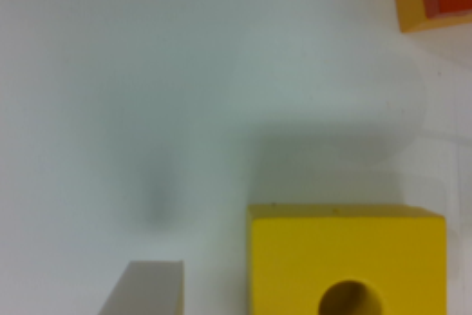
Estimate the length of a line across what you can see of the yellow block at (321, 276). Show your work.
Real size ≈ 5.0 cm
Edge pixels: (250, 276), (445, 276)
Size in the image = 445 - 250 = 195 px
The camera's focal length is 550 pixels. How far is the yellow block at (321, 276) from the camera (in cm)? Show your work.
Depth = focal length · real size / size in the image = 550 · 5.0 / 195 = 14.1 cm
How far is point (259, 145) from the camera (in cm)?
17.1
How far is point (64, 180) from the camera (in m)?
0.171
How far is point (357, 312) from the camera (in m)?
0.155
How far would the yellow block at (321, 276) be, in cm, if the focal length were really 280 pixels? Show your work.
Depth = focal length · real size / size in the image = 280 · 5.0 / 195 = 7.2 cm
